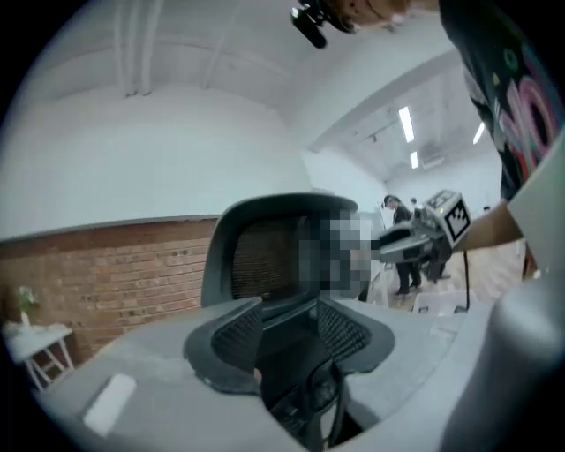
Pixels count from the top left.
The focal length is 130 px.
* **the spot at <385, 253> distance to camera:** 17.7 centimeters.
